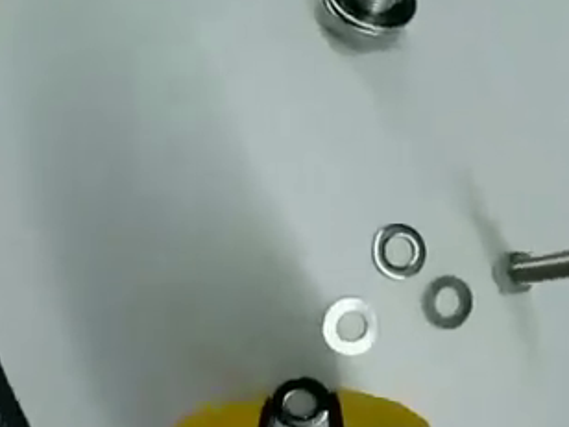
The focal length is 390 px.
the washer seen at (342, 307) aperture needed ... 0.019m
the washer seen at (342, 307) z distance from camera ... 0.129m
